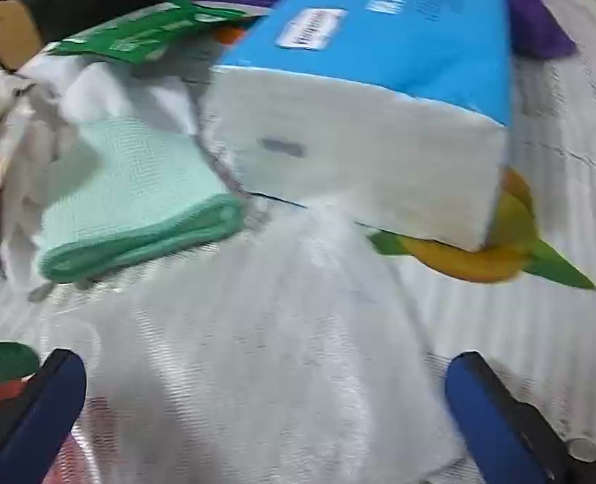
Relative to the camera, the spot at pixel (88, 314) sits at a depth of 5 inches.
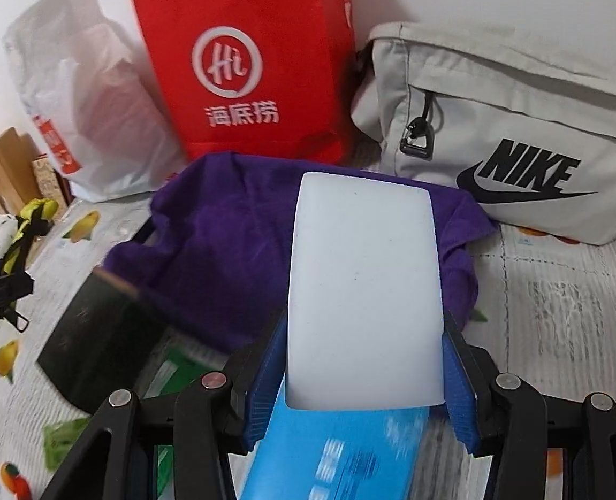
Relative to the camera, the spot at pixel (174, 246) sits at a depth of 14 inches.
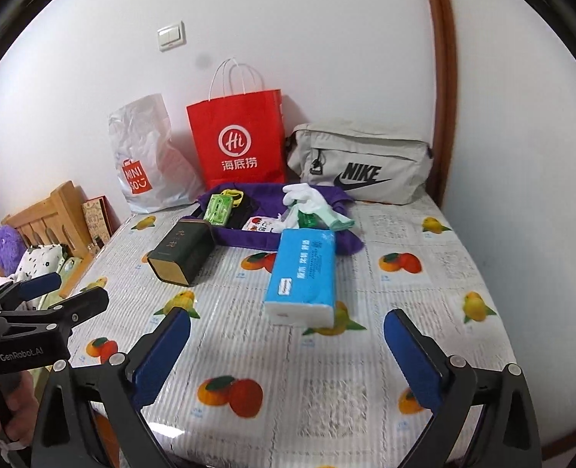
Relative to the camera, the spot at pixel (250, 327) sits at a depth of 12 inches.
